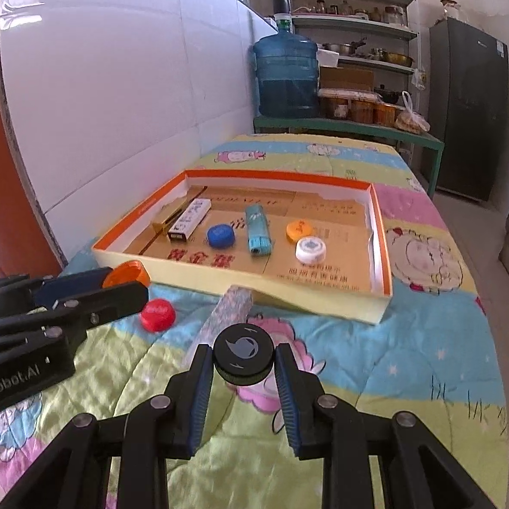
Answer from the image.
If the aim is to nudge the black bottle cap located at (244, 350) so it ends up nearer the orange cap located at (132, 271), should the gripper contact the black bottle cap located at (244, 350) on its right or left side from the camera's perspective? right
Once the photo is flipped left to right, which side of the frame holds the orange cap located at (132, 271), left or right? right
